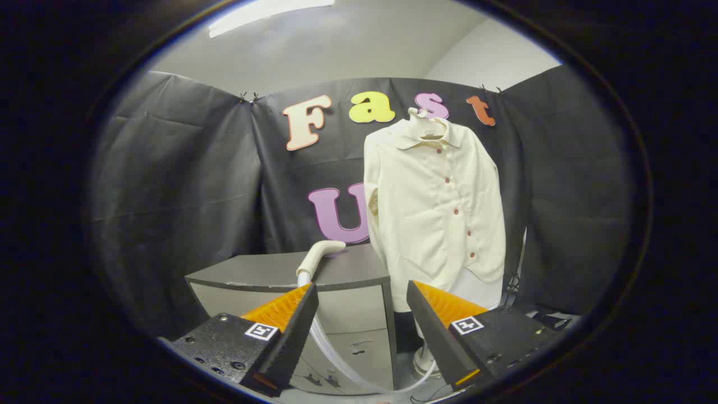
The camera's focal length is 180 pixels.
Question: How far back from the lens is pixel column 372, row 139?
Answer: That's 51.1 cm.

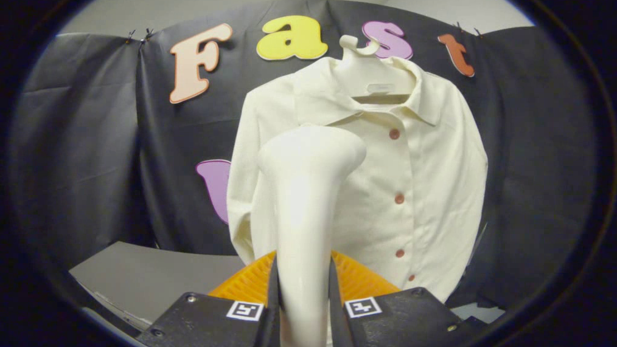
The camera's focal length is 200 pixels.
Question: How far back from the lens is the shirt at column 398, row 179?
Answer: That's 24.4 cm.

